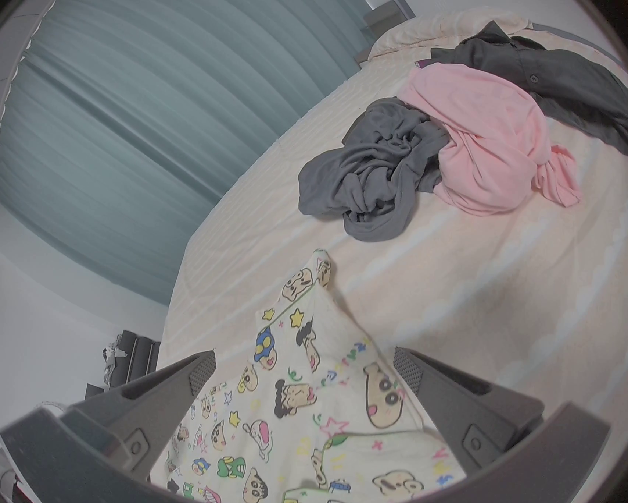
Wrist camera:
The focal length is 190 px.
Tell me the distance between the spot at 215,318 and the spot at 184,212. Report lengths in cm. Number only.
131.3
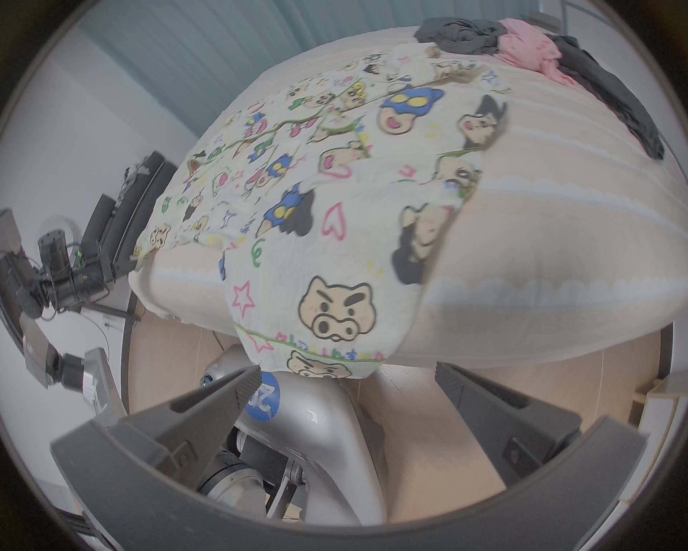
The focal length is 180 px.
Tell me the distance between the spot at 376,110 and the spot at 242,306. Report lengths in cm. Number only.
19.7
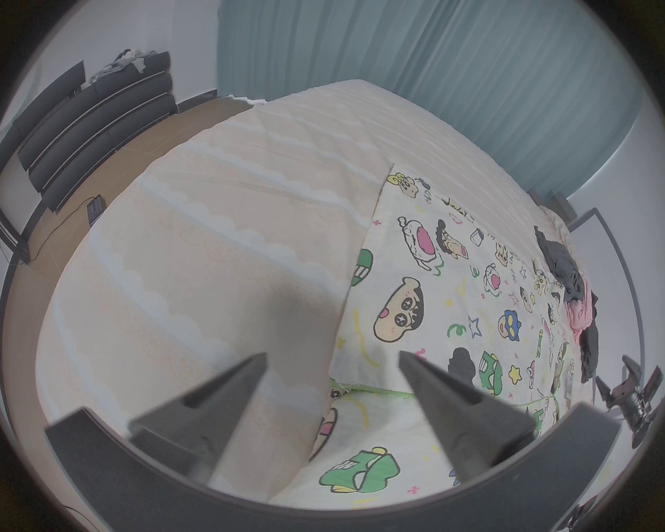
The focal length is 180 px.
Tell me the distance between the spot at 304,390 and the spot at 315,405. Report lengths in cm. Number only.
1.1
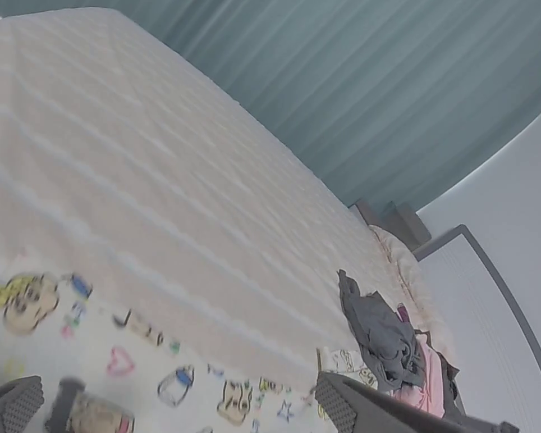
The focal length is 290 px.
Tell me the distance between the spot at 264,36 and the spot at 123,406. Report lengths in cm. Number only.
141.3
